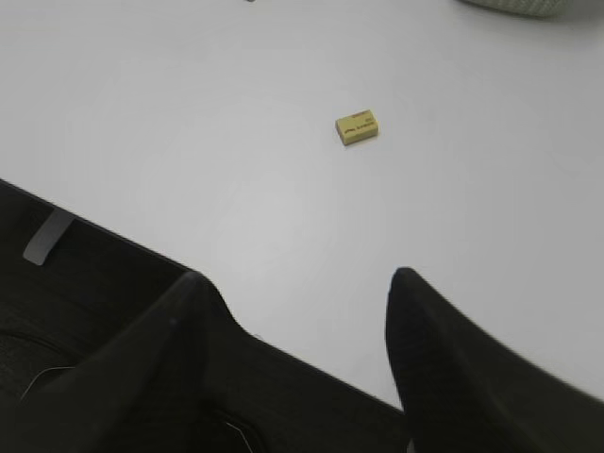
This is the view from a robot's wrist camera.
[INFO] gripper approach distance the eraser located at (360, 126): 28cm
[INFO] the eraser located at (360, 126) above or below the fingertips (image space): above
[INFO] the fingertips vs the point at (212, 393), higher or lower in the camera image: higher
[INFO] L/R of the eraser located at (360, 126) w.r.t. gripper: right
